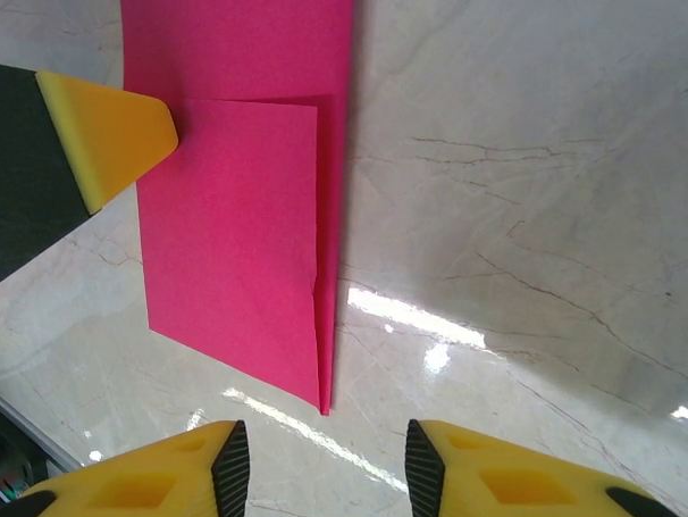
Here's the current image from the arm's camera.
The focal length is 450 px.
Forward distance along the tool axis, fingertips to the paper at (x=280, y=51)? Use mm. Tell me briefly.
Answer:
66 millimeters more.
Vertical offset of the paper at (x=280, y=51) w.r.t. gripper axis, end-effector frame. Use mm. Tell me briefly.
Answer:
73 millimeters up.
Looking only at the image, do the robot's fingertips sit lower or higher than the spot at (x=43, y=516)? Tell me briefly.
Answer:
The robot's fingertips are higher in the image.
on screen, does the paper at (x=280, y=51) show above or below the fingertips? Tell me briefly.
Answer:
In the image, the paper at (x=280, y=51) is above the fingertips.
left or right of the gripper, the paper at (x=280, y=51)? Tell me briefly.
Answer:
Left for the paper at (x=280, y=51).
